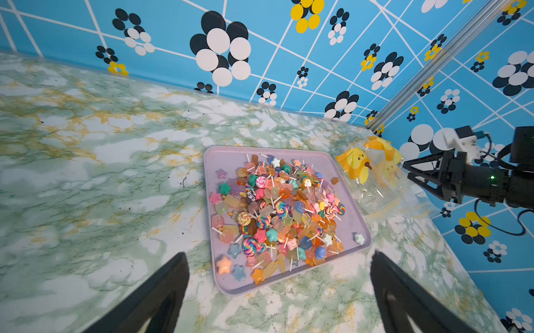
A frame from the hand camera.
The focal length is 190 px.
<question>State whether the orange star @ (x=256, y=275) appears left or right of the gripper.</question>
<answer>The side of the gripper that the orange star @ (x=256, y=275) is on is the left.</answer>
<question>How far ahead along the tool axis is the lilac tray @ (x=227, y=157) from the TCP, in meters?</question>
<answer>To be level with the lilac tray @ (x=227, y=157), the gripper must still advance 0.321 meters.</answer>
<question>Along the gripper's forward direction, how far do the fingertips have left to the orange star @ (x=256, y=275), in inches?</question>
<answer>The approach depth from the fingertips to the orange star @ (x=256, y=275) is about 5.2 inches.</answer>
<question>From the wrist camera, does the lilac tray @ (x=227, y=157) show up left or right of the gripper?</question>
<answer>To line up with the lilac tray @ (x=227, y=157), the gripper must shift left.</answer>
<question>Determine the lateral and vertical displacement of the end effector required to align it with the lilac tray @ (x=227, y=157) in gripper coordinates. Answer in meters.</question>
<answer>In the tool frame, pointing the fingers straight at the lilac tray @ (x=227, y=157) calls for a shift of 0.112 meters left and 0.108 meters down.</answer>
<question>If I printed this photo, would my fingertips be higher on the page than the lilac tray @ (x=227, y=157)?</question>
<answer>No.</answer>
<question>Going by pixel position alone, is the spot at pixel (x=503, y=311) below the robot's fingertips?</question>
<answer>Yes.</answer>
